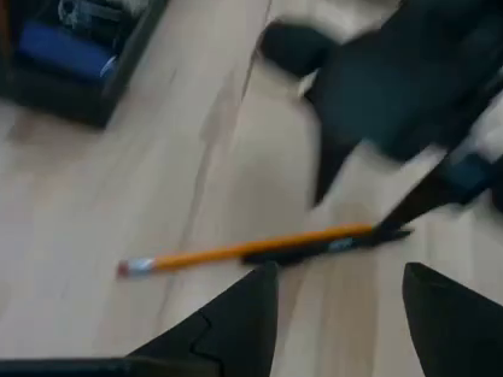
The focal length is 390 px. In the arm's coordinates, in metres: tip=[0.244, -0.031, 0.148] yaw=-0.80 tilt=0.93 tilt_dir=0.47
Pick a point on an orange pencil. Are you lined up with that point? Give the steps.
Orange pencil: pixel (234, 252)
Spot straight below the gripper: (233, 361)
Error right in the picture ≈ -0.007 m
Error up in the picture ≈ 0.066 m
Picture right, in the arm's axes = (cos(yaw), sin(yaw)) = (cos(-0.80), sin(-0.80)) = (0.697, -0.717)
Picture up, in the arm's axes = (-sin(yaw), cos(yaw)) = (0.717, 0.697)
Move = error right × picture right + error up × picture up = -0.007 × (0.697, -0.717) + 0.066 × (0.717, 0.697) = (0.042, 0.051) m
Goal = tip + move = (0.244, -0.031) + (0.042, 0.051) = (0.286, 0.020) m
Length of the move = √(0.042² + 0.051²) = 0.066 m
Lined up (within 0.02 m)? 0.066 ≥ 0.02, so no
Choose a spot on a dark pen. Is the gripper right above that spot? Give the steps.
Dark pen: pixel (334, 242)
Spot straight below the gripper: (233, 361)
Error right in the picture ≈ 0.064 m
Error up in the picture ≈ 0.084 m
Picture right, in the arm's axes = (cos(yaw), sin(yaw)) = (cos(-0.80), sin(-0.80)) = (0.697, -0.717)
Picture up, in the arm's axes = (-sin(yaw), cos(yaw)) = (0.717, 0.697)
Move = error right × picture right + error up × picture up = 0.064 × (0.697, -0.717) + 0.084 × (0.717, 0.697) = (0.105, 0.013) m
Goal = tip + move = (0.244, -0.031) + (0.105, 0.013) = (0.349, -0.018) m
Length of the move = √(0.105² + 0.013²) = 0.106 m
Lined up (within 0.02 m)? 0.106 ≥ 0.02, so no
